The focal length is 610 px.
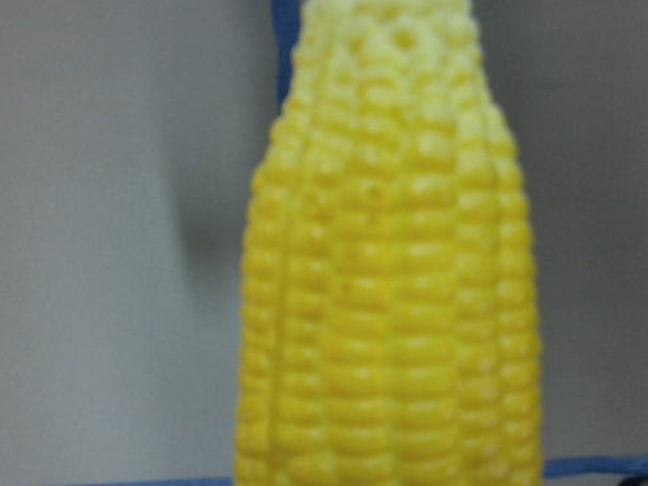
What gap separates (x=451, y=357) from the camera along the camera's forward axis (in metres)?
0.103

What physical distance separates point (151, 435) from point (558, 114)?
202 mm

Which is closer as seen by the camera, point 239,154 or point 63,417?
point 239,154

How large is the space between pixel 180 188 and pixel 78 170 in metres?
0.038

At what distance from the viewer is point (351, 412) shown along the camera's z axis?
103 millimetres

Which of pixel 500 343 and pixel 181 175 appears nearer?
pixel 500 343

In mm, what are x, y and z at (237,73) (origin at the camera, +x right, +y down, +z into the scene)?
(-31, -60, 215)

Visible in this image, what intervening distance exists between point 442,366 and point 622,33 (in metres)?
0.167

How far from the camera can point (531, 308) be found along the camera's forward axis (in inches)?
4.37

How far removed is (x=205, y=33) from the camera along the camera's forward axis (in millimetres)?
211

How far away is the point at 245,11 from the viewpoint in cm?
20.9

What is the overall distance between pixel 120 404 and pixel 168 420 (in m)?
0.020

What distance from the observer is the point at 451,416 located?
10.3 centimetres

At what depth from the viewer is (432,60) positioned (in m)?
0.105

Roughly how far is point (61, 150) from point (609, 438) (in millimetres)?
246

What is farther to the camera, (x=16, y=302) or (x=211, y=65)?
(x=16, y=302)

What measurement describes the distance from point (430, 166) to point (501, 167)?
0.049 feet

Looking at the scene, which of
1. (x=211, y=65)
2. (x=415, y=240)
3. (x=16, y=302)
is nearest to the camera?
(x=415, y=240)

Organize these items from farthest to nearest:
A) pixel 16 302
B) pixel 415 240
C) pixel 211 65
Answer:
pixel 16 302
pixel 211 65
pixel 415 240

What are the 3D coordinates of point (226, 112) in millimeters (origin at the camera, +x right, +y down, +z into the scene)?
(-35, -47, 219)

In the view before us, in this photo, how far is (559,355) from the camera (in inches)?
9.65

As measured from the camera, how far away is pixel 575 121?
0.221m

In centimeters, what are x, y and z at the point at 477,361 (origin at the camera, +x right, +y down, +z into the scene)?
(2.6, 2.0, 10.5)
